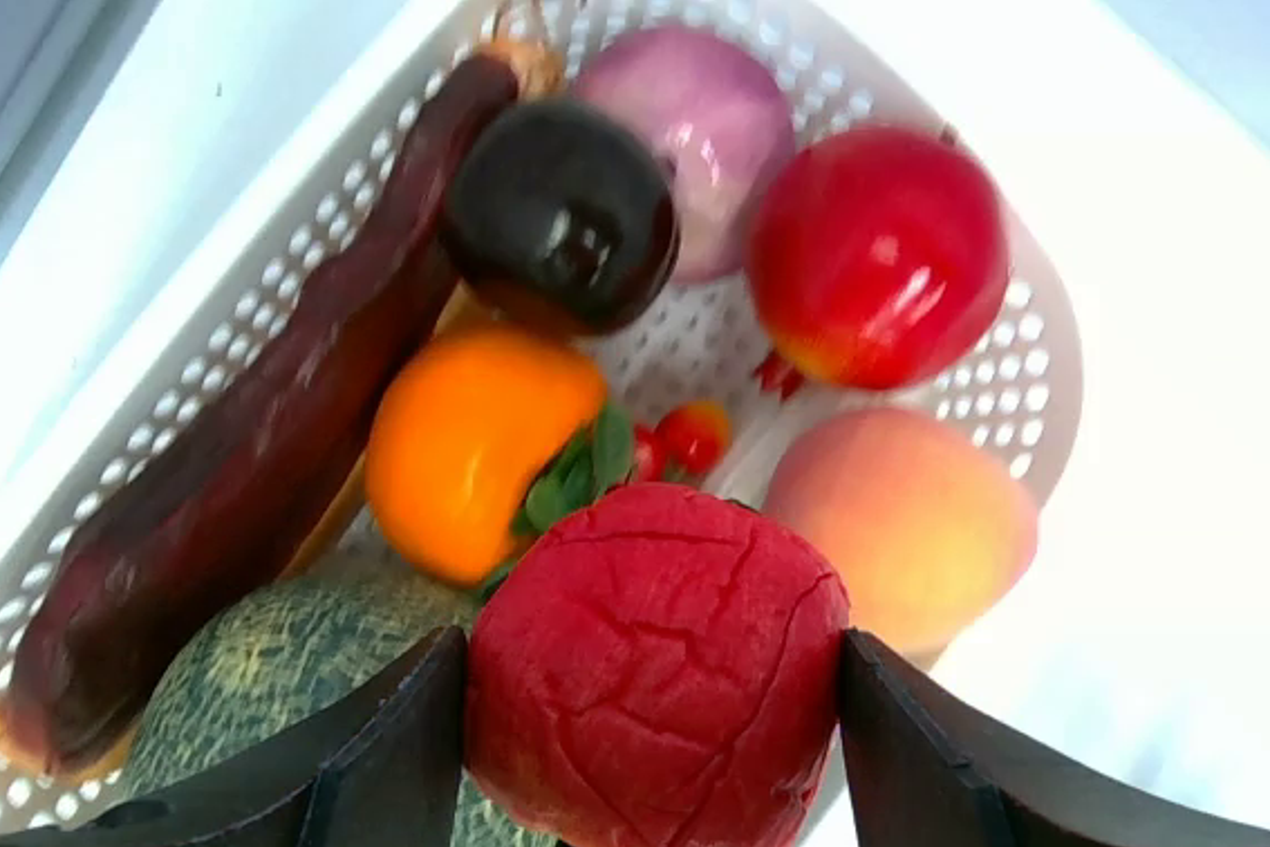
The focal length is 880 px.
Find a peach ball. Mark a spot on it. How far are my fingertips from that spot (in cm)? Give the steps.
Where the fingertips would meet: pixel (661, 657), depth ≈ 14.9 cm
Peach ball: pixel (906, 525), depth ≈ 23.9 cm
Ahead = object depth - fingertip depth = 23.9 - 14.9 = 9.0 cm
Right of the fingertips ≈ 6.6 cm
Down from the fingertips ≈ -2.4 cm
Distance = √(ahead² + right² + down²) = √(9.0² + 6.6² + (-2.4)²) = 11.4 cm
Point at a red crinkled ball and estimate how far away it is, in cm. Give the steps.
Location: (670, 603)
Edge pixels: (485, 605), (827, 751)
Span in the image = √((827 - 485)² + (751 - 605)²) = 372 px
Real span ≈ 5.8 cm
Depth = focal length × real span / span in the image = 880 × 5.8 / 372 = 13.7 cm
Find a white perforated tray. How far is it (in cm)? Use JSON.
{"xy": [1006, 402], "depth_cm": 31.2}
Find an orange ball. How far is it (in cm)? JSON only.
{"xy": [473, 435], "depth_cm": 24.5}
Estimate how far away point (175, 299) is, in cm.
22.0
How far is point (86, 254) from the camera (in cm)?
28.8
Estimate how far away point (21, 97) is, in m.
0.283
